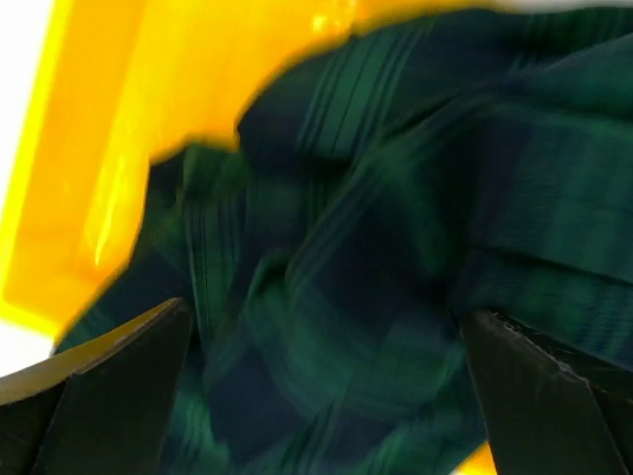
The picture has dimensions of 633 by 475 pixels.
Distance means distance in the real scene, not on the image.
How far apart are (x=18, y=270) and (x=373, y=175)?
22.3cm

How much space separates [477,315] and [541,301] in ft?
0.06

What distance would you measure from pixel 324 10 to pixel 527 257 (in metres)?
0.22

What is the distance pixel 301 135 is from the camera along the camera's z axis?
20.1 centimetres

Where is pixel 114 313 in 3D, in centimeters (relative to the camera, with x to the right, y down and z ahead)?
(-10.9, 4.1, 25.1)

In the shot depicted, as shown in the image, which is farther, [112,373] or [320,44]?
[320,44]

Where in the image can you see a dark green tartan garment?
(427, 261)

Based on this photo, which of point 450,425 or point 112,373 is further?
point 450,425

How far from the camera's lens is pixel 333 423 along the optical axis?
199 millimetres

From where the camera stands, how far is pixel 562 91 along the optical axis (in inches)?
5.41

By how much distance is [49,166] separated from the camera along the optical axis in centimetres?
26.1

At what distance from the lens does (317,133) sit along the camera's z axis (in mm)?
199

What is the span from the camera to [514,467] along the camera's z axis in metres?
0.11

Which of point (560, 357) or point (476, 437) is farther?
point (476, 437)

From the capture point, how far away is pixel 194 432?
23.9cm

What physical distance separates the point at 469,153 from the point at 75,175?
0.24m

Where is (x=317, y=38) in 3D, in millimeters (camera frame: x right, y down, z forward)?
(1, -127, 297)

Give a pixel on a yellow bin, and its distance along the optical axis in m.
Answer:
[96, 142], 0.293 m

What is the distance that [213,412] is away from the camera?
0.671 feet
